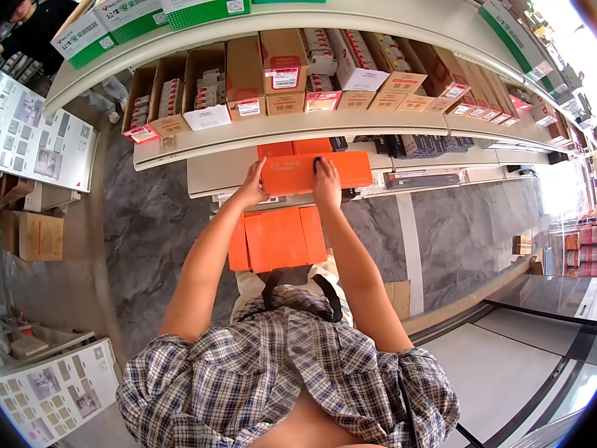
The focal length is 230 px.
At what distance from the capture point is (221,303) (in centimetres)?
143.9

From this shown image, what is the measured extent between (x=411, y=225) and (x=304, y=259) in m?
0.869

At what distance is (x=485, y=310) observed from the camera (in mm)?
1492

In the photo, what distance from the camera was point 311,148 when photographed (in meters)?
0.684

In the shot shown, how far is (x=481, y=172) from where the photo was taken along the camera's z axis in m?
1.529

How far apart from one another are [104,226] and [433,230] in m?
2.576

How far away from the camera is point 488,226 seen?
168.9cm

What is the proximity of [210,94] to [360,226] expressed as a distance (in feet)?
4.241

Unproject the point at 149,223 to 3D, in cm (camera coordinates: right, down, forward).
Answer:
(-107.7, 0.4, 140.1)

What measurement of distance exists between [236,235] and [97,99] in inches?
68.16

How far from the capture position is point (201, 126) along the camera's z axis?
0.465 m

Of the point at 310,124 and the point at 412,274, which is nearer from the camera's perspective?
the point at 310,124

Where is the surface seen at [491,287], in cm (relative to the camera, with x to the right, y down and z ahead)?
(186.8, 62.8, 155.6)

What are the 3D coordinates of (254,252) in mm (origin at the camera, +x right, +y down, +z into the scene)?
(-238, 155, 1224)

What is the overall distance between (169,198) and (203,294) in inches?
52.31

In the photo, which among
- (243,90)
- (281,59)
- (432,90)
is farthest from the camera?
(432,90)

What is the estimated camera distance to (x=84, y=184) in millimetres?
1313

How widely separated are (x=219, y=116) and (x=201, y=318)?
408 mm

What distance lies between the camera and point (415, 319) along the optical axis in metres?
1.508

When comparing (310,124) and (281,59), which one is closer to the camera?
(281,59)

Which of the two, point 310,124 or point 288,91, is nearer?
point 288,91

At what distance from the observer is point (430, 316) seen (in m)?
1.489

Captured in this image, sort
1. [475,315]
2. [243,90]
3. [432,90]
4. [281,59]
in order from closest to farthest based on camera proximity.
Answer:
[281,59], [243,90], [432,90], [475,315]
